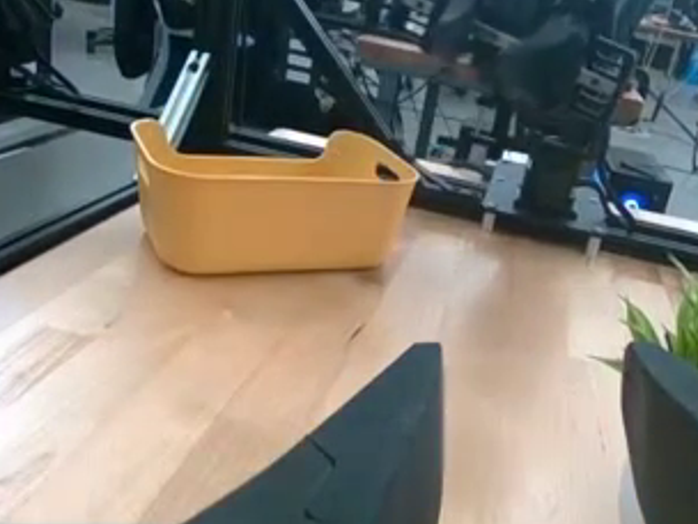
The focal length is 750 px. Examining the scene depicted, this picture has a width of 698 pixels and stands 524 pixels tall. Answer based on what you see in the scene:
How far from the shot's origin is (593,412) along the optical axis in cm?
44.4

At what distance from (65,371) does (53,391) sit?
0.059 feet

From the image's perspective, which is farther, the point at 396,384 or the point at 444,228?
the point at 444,228

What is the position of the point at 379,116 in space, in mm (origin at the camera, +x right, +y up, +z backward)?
(34, 150, -776)

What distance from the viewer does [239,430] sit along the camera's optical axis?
390 mm

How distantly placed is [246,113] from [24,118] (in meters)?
0.247

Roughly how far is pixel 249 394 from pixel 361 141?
31.4 cm

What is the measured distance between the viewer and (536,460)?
0.395 metres

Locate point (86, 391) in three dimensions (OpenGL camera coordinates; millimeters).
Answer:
(-133, -67, -407)

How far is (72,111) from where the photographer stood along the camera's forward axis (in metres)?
0.853

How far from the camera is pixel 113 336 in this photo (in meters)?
0.460

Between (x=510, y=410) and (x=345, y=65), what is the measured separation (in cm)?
44.4

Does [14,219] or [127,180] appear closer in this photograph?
[14,219]

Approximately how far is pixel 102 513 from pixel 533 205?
1.711 ft

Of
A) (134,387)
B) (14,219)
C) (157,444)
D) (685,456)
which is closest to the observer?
(685,456)

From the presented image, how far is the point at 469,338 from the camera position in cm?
51.2

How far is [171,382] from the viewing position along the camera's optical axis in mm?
422

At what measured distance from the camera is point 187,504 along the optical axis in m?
0.339

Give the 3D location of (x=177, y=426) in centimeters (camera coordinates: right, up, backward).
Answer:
(-8.4, -8.2, -38.9)

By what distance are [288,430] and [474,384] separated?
4.98 inches

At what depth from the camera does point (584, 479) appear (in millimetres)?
384

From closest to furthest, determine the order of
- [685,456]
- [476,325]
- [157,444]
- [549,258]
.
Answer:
[685,456] → [157,444] → [476,325] → [549,258]
